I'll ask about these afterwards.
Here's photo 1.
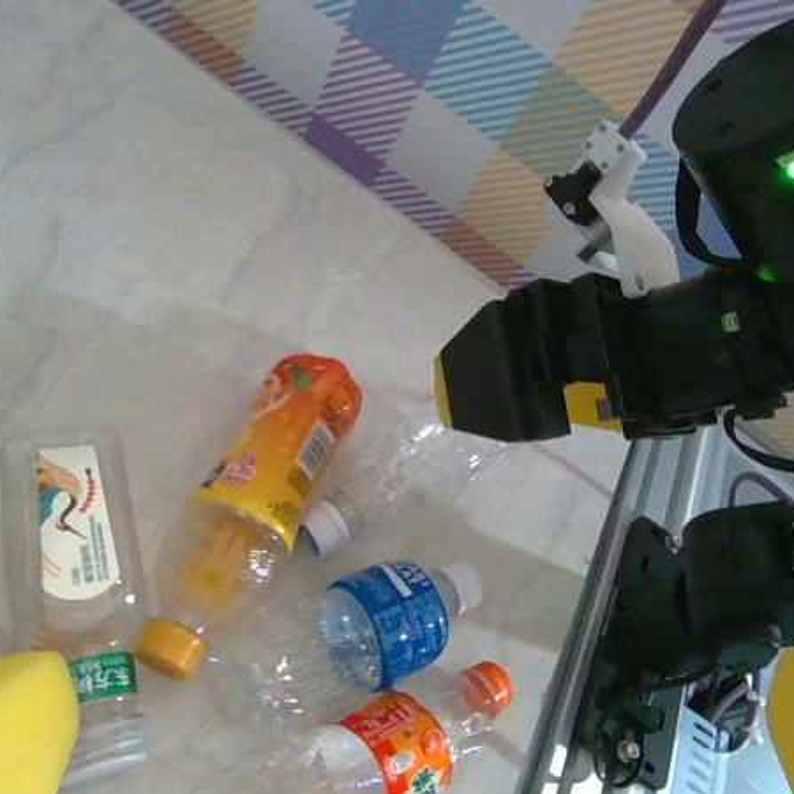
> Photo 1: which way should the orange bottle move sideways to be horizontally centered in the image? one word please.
right
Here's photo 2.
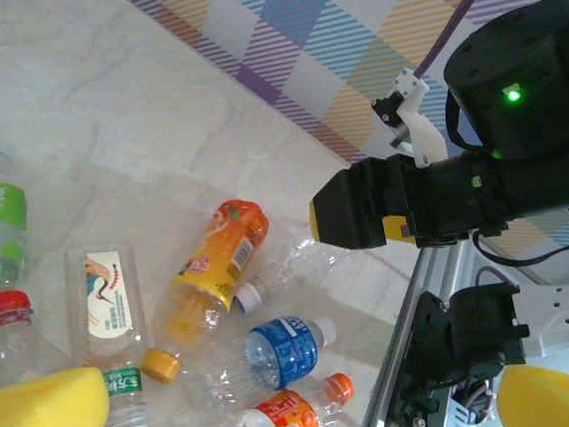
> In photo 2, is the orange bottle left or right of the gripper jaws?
left
